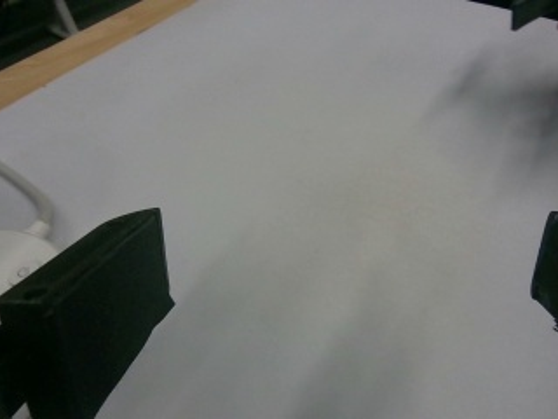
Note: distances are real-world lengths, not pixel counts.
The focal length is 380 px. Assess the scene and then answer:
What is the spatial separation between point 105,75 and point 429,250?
341mm

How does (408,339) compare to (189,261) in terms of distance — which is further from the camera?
(189,261)

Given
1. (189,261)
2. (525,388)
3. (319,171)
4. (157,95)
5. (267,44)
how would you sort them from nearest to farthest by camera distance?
(525,388) < (189,261) < (319,171) < (157,95) < (267,44)

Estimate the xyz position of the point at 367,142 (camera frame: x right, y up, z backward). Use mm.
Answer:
(74, 56, -312)

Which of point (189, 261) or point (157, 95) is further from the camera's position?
point (157, 95)

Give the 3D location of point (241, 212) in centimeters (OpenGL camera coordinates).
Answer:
(-2.6, -0.2, -27.3)

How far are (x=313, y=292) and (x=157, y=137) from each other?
0.190 meters

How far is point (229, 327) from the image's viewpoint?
8.72 inches

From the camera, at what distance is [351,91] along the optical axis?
357 mm

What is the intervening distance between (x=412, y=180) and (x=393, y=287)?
94 mm

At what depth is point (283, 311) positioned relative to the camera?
225mm

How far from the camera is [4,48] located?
1580 mm

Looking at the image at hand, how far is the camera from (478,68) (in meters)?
0.369

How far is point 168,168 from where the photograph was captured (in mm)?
303

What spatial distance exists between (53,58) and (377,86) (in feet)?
1.107

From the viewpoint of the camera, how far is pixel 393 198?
27.4 cm

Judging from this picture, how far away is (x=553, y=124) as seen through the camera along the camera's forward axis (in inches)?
12.34

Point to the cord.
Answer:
(9, 175)
